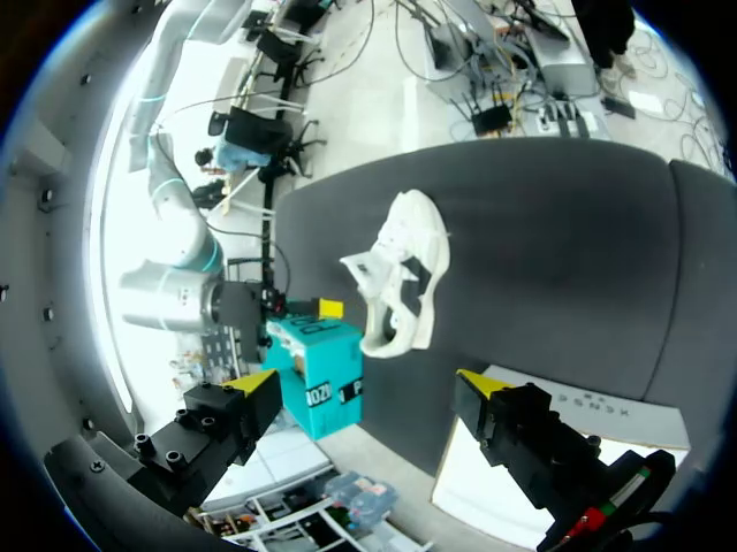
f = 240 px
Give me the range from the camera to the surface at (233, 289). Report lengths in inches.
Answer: The camera is 11.7 in from the surface at (233, 289).
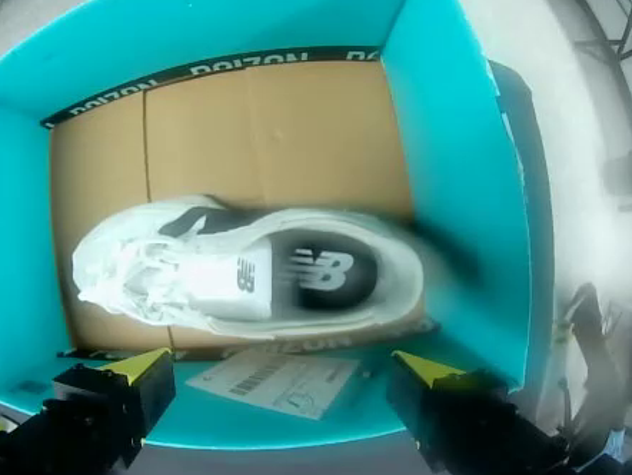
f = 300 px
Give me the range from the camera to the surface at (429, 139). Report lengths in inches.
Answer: The camera is 8.7 in from the surface at (429, 139).
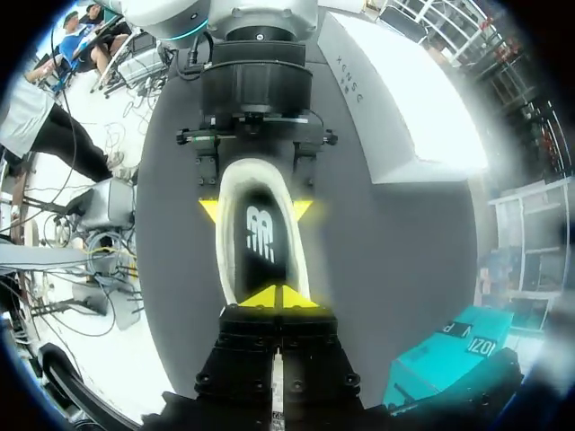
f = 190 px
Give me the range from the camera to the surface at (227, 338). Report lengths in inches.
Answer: The camera is 2.8 in from the surface at (227, 338).
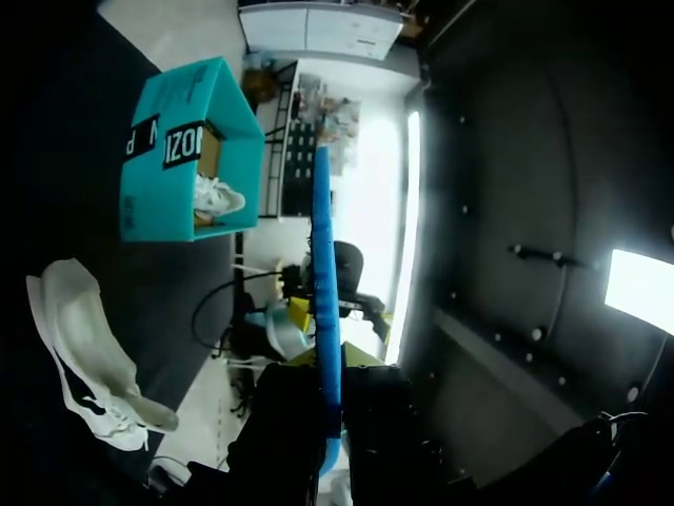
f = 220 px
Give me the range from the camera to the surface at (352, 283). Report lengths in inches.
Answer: The camera is 12.8 in from the surface at (352, 283).
